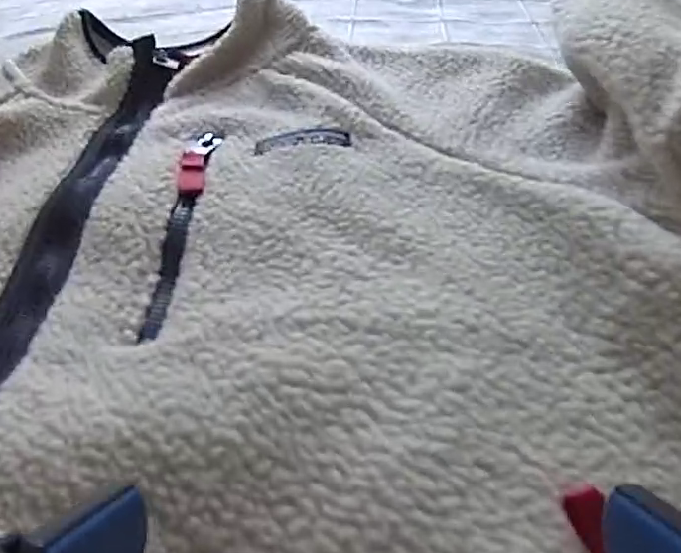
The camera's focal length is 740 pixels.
Hey, which is nearer the camera, point (563, 534) or the cream fleece jacket located at (362, 311)? -> point (563, 534)
How much farther away does point (56, 83) sit than point (40, 395) (cm)? -> about 23.1 cm
How far into the scene is point (42, 230), counting from the camera (cm)? -> about 30.9 cm
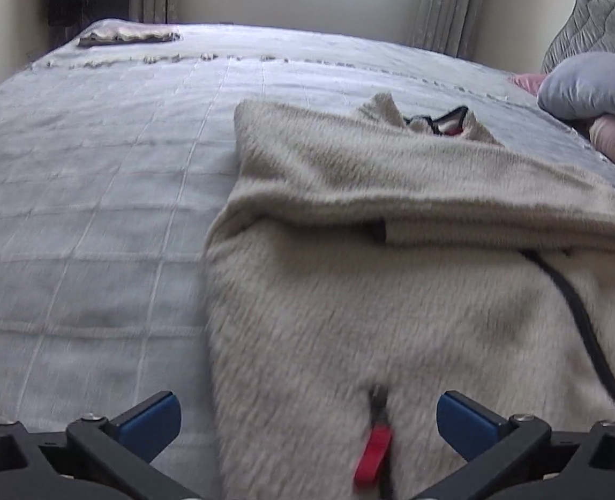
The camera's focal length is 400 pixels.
Hey, which is nearer the camera, the grey checked bedspread located at (47, 206) or the cream fleece jacket located at (422, 302)? -> the cream fleece jacket
How much farther away does point (78, 113) sit than point (146, 173) (cm)? -> about 12.3 cm
How far into the scene is the beige fleece jacket located at (422, 190), counting from the camera (cm)? -> about 31.9 cm
